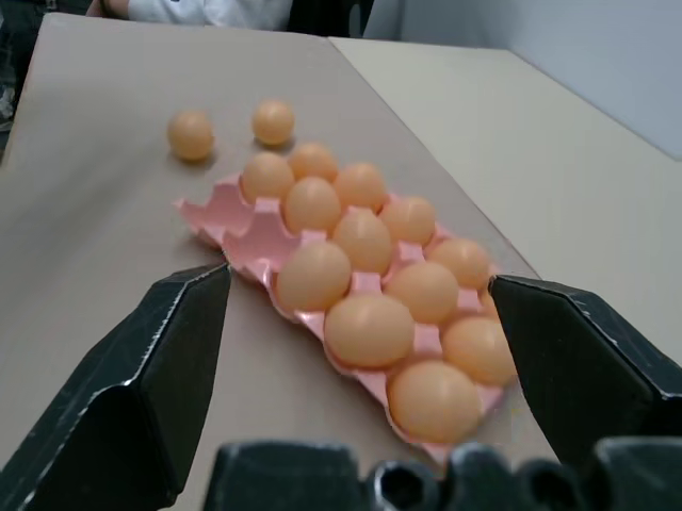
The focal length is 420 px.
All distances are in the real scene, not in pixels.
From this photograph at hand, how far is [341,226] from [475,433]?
5.69 inches

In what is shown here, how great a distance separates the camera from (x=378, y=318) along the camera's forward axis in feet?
0.694

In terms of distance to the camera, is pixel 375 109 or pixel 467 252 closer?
pixel 467 252

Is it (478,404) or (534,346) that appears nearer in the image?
(534,346)

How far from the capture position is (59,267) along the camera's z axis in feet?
0.845

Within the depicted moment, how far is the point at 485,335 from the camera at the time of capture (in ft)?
0.741

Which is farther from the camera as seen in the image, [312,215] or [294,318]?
[312,215]

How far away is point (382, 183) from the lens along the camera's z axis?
1.049 ft

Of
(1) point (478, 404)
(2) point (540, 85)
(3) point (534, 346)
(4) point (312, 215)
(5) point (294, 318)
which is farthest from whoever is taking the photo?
(2) point (540, 85)

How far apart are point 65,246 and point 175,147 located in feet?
0.402

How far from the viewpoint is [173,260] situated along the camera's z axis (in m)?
0.280

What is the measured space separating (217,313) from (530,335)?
0.065m

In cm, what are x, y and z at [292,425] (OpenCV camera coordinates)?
(-2.2, 8.9, 21.5)

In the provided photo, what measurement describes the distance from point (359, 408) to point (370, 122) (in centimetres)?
34.5

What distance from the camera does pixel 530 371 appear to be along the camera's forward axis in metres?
0.086

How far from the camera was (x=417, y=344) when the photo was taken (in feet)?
0.747

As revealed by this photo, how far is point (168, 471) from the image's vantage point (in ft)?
0.211

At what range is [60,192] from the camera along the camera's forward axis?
1.008ft

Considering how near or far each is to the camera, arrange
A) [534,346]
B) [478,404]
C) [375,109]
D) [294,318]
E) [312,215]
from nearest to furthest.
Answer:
1. [534,346]
2. [478,404]
3. [294,318]
4. [312,215]
5. [375,109]

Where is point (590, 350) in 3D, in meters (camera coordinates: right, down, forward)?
(0.041, 0.016, 0.067)

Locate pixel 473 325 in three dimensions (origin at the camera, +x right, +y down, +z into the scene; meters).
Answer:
(0.076, 0.040, 0.233)

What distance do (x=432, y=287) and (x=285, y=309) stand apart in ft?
0.276

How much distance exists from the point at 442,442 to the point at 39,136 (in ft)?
1.271
